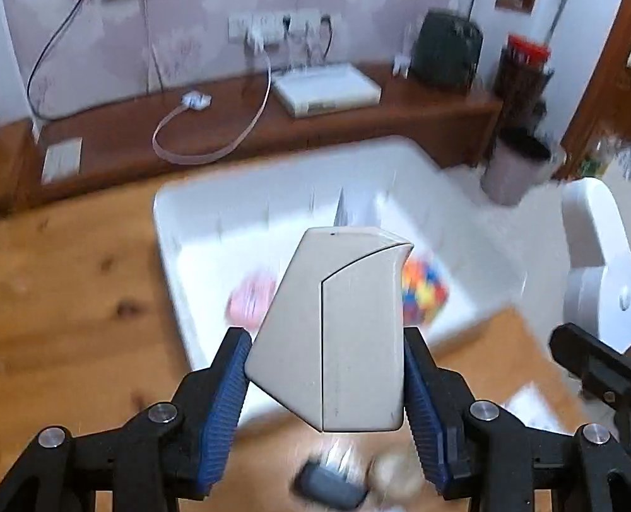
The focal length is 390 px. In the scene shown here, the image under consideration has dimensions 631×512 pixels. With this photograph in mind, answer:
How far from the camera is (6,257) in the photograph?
0.386 metres

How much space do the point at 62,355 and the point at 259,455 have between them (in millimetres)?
222

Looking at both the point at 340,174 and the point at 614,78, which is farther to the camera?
the point at 614,78

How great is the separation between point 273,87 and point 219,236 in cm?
93.2

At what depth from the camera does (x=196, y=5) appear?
39.71 inches

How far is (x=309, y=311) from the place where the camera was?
0.330ft

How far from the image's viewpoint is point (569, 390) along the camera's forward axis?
1.146 ft

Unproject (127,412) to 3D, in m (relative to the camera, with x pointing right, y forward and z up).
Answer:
(-0.171, 0.304, -0.145)

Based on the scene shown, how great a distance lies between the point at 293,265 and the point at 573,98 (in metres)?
1.931

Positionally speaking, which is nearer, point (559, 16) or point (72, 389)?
point (72, 389)

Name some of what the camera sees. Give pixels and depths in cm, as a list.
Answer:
- black charger [329, 489]: 26.5 cm
- beige wedge-shaped plastic block [339, 328]: 9.8 cm
- colourful cube [424, 290]: 35.2 cm
- round wooden table [67, 322]: 35.0 cm

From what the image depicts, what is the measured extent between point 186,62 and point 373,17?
0.730 meters

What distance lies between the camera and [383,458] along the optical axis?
0.290 m

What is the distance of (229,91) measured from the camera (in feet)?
3.948

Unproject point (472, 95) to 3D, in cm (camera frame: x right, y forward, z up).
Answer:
(64.2, 139.0, 64.9)

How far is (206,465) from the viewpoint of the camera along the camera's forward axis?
0.223 ft

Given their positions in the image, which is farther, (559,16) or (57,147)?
(559,16)

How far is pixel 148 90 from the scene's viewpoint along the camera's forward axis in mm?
1172
